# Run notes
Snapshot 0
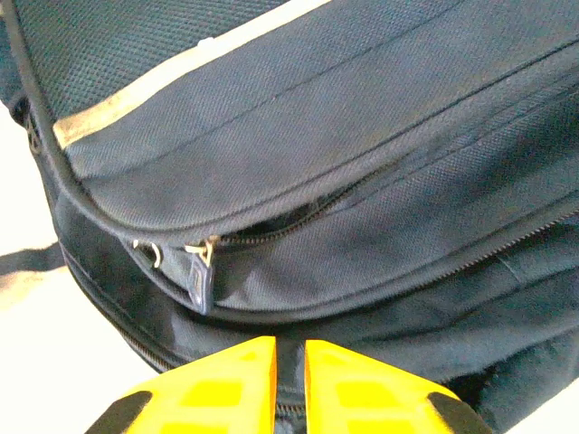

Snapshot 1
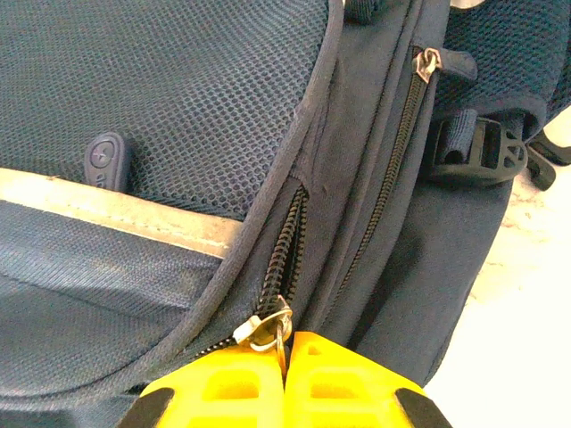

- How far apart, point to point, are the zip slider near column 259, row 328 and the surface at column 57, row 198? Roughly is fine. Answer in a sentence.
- The surface at column 57, row 198 lies at a distance from the zip slider near column 259, row 328 of about 6 centimeters.
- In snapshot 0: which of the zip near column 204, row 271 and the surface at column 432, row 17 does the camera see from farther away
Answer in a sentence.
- Looking at the zip near column 204, row 271 and the surface at column 432, row 17, the one further back is the zip near column 204, row 271.
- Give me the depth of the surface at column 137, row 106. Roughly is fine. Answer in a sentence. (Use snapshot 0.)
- The surface at column 137, row 106 sits 11 centimeters from the camera.
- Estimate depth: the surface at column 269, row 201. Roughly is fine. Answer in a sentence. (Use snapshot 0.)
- Relative to the camera, the surface at column 269, row 201 sits at a depth of 10 centimeters.
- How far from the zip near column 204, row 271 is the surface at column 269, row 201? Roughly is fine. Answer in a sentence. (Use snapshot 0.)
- As the crow flies, the surface at column 269, row 201 to the zip near column 204, row 271 is 4 centimeters.
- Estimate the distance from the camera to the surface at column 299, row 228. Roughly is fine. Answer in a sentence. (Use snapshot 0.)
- The camera sees the surface at column 299, row 228 at a depth of 12 centimeters.
